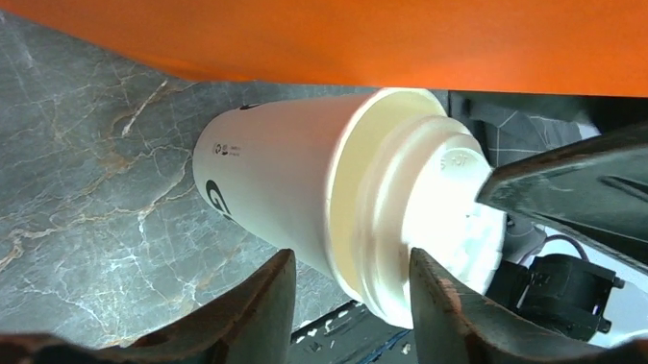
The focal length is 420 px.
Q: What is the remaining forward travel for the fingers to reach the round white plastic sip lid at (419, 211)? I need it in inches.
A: 0.4 in.
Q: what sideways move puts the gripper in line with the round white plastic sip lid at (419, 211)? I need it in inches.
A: 0.9 in to the right.
